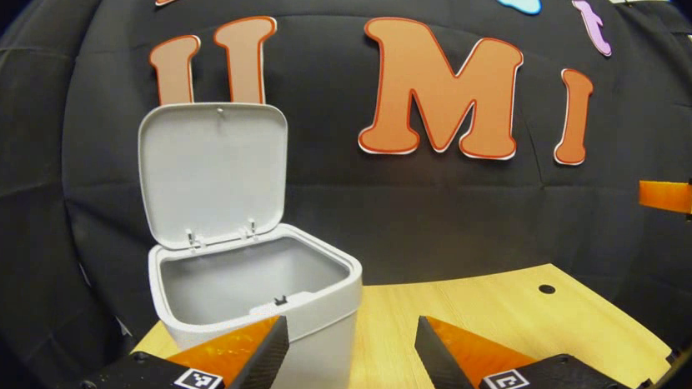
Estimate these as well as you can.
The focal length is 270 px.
pale wooden desktop pixel	column 550, row 321
farthest of the point at column 210, row 210 and the point at column 553, row 172	point at column 553, row 172
viewer distance to the point at column 149, row 270 (meters)	0.226
